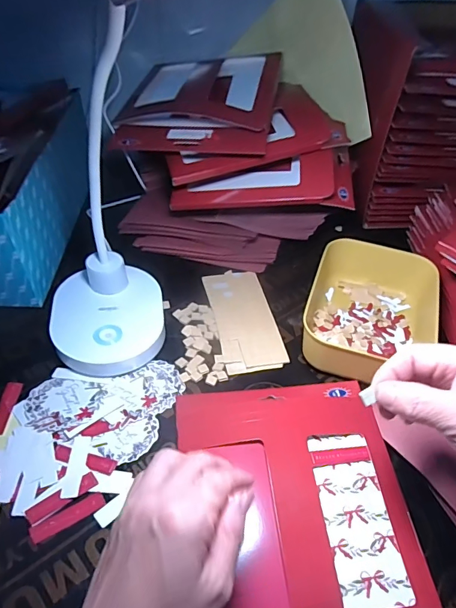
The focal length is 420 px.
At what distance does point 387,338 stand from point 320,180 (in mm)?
215

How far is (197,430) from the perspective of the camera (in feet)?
1.275

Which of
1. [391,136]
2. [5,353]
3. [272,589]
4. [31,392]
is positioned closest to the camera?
[272,589]

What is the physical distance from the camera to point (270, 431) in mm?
382

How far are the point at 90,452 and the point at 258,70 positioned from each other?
56.8cm

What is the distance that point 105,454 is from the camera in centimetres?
38.1

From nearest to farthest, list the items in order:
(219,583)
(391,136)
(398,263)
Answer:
(219,583), (398,263), (391,136)

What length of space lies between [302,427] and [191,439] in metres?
0.105

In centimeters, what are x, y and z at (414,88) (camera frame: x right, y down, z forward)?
(23.1, -25.8, 55.8)

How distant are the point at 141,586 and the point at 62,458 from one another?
0.222 meters

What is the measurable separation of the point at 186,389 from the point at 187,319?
102 mm

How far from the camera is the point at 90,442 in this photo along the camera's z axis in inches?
15.35

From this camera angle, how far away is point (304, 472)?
34.6 cm

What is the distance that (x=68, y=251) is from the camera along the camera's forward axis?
2.055 ft

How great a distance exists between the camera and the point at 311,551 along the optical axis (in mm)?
300

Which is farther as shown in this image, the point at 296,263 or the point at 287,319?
the point at 296,263

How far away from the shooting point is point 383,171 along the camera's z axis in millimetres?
625

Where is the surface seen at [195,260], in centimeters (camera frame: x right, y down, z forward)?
(-4.3, -5.4, 59.7)

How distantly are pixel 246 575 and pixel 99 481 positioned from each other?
0.154m

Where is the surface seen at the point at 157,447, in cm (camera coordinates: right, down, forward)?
(-6.7, 13.8, 39.2)

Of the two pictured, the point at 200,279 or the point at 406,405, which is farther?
the point at 200,279

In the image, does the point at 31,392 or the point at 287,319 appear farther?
the point at 287,319

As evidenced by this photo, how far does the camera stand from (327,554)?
30.0 cm
